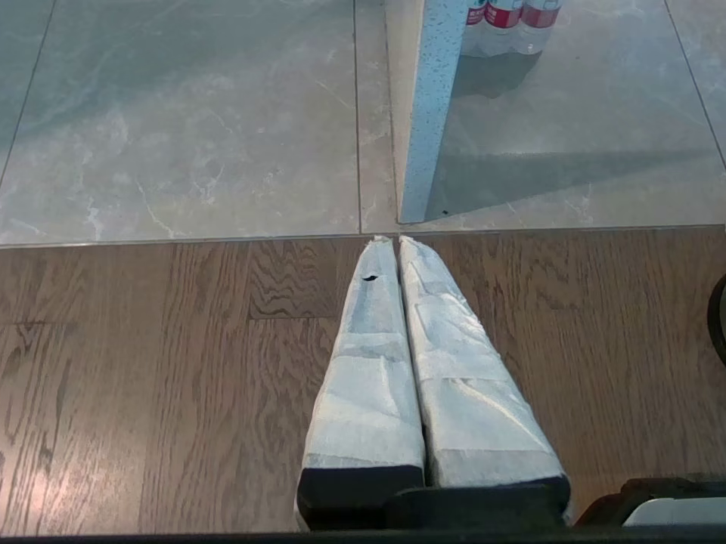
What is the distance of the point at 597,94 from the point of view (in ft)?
3.04

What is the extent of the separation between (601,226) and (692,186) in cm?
18.3

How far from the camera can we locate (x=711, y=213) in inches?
32.30

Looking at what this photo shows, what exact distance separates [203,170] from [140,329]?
306 millimetres

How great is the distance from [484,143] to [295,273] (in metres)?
0.41

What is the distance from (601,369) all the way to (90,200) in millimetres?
880

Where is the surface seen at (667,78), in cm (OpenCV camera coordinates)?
(57.4, -36.5, 93.8)

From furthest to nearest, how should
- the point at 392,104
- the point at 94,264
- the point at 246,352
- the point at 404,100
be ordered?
the point at 392,104 > the point at 94,264 > the point at 246,352 > the point at 404,100

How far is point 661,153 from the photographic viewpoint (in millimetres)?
870

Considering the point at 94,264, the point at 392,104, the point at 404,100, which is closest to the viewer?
the point at 404,100

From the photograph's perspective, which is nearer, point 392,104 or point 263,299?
point 263,299

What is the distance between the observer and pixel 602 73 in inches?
37.25

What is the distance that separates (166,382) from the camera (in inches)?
28.28

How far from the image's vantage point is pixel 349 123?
0.92 meters

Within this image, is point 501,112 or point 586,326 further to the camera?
point 501,112

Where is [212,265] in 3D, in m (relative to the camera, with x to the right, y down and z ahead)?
(-0.245, -0.010, 0.796)

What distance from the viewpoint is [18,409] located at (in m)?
0.71

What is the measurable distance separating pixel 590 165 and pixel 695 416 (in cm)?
43.0

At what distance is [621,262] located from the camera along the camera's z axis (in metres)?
0.79

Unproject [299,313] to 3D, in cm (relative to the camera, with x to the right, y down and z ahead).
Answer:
(-9.9, 6.6, 76.1)

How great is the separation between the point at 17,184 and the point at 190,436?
1.873 ft

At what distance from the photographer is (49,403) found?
709 millimetres
